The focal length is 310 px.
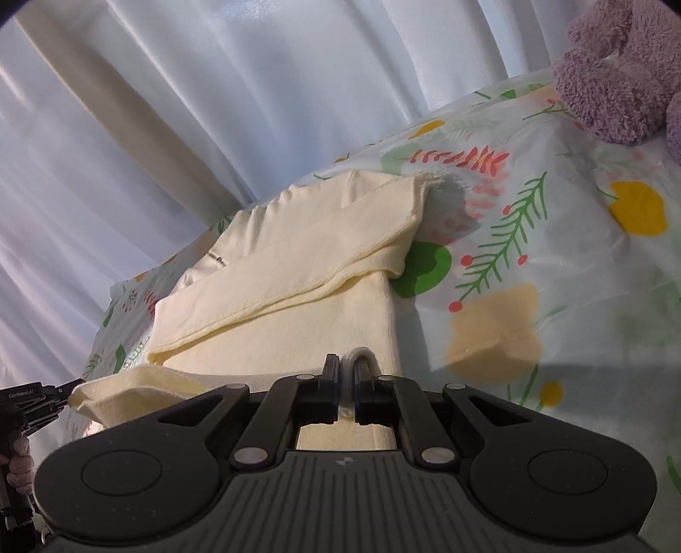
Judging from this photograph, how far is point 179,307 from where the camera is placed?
1.452 ft

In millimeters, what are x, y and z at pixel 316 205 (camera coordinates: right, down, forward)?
(-38, -112, 414)

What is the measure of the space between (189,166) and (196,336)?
1.164 feet

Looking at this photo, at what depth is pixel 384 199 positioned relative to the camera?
0.304 metres

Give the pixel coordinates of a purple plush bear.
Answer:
(622,77)

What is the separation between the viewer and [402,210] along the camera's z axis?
271mm

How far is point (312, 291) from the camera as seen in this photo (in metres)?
0.302

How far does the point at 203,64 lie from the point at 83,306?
2.746ft

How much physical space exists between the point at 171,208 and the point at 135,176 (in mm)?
111

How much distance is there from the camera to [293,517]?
0.041m

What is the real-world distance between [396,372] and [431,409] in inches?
5.06

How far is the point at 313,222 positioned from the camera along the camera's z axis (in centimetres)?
39.3

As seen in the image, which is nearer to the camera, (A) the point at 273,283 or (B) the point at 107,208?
(A) the point at 273,283

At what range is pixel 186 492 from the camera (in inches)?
1.67

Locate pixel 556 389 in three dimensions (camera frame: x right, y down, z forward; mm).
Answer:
(114, 54, 137)

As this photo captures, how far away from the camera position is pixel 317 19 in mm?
339

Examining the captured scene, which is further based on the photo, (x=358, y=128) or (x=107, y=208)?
(x=107, y=208)

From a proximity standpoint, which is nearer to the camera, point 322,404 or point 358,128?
point 322,404
